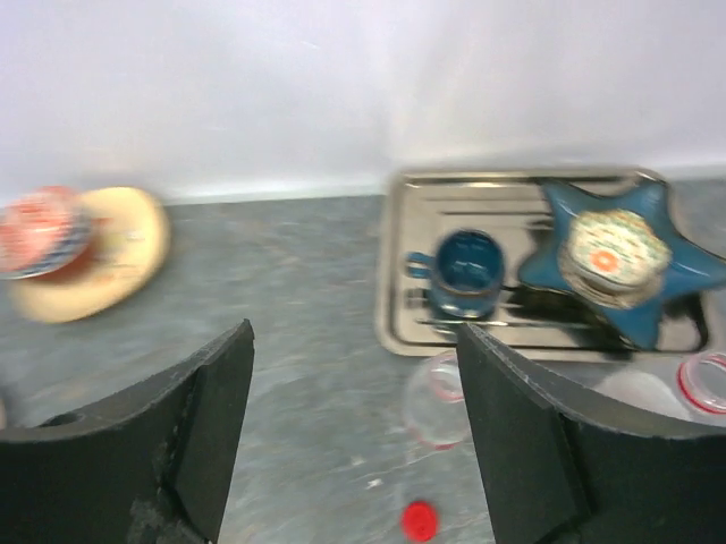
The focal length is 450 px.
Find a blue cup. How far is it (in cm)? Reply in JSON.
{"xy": [465, 269], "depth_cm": 49.7}
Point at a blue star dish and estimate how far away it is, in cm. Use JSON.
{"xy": [616, 252], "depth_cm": 46.2}
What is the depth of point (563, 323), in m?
0.474
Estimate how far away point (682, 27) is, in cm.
43.0
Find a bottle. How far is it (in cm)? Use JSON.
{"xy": [676, 388], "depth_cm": 24.1}
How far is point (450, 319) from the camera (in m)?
0.488
